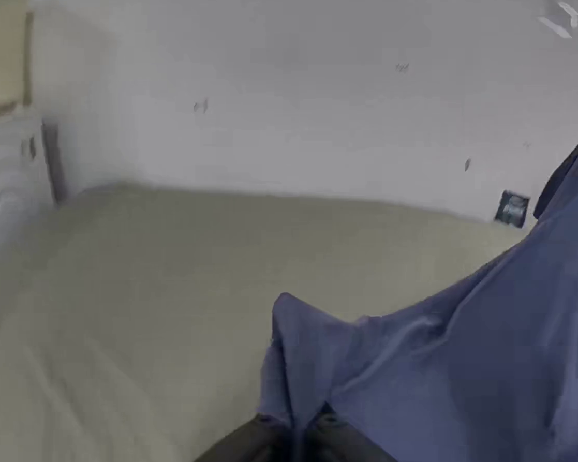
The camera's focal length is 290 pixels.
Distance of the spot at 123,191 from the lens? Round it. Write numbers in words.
ninety-two centimetres
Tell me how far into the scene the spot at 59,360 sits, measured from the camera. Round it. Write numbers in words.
thirty-one centimetres
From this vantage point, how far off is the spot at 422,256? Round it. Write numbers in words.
sixty-six centimetres
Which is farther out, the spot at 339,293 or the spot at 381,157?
the spot at 381,157
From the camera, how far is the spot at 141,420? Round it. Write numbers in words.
twenty-six centimetres
